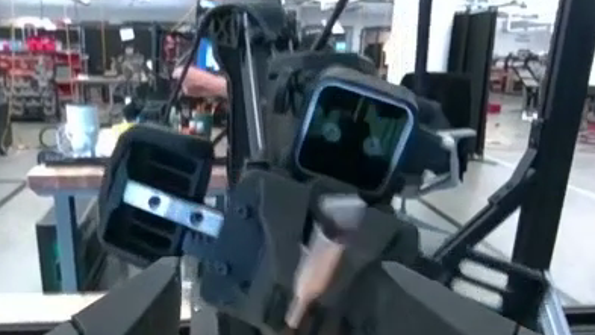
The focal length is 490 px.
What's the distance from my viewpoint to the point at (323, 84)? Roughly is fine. 0.2 m.
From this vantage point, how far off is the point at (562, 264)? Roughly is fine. 3.0 m.
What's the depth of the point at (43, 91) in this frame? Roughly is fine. 4.7 m.
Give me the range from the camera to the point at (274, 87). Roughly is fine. 0.3 m.
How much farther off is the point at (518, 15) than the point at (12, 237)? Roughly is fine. 1.6 m.
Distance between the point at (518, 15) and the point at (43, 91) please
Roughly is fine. 4.5 m.
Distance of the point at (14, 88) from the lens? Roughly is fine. 4.7 m.
